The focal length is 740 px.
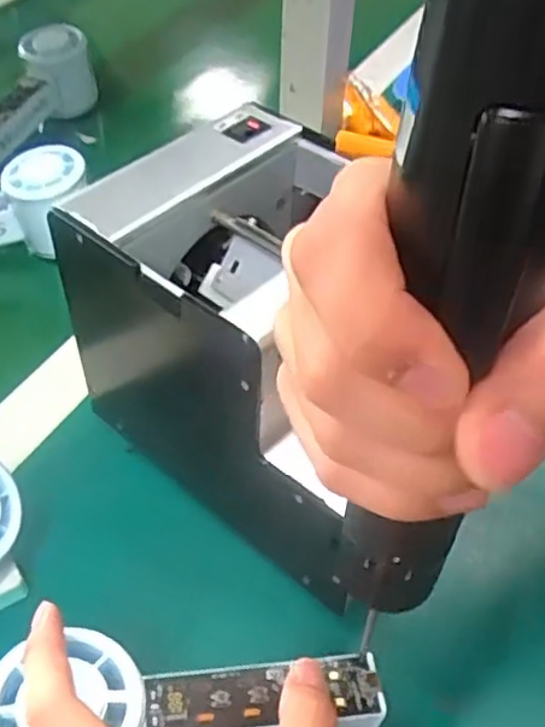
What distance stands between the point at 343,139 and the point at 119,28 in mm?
904

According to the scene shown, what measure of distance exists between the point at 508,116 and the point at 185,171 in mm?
232

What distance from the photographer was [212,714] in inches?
10.99

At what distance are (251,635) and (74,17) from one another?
1279 mm

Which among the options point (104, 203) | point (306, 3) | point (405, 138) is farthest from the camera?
point (306, 3)

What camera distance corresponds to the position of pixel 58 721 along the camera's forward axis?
0.233m

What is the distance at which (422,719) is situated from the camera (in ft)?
1.059

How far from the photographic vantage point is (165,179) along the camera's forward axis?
1.099 ft

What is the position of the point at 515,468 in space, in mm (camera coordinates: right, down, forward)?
(48, 21, 148)

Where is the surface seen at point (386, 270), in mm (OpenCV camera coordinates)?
(22, -18, 149)

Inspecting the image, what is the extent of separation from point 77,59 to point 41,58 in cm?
3.1

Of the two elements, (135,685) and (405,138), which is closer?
(405,138)

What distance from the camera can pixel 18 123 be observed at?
2.025 feet

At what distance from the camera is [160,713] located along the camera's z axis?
275 mm

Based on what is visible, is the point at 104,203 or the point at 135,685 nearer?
the point at 135,685

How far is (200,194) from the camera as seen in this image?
0.337 m

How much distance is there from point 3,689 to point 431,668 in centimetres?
18.5

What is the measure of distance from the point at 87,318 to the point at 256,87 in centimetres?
122.5

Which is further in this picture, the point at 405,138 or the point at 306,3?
the point at 306,3

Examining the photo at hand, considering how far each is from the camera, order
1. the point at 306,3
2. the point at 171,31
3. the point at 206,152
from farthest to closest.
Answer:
the point at 171,31
the point at 306,3
the point at 206,152

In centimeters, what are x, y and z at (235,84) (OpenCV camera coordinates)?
(-7.3, -54.1, 148.4)

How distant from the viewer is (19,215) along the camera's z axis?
51.7 centimetres

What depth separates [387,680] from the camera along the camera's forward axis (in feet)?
1.082
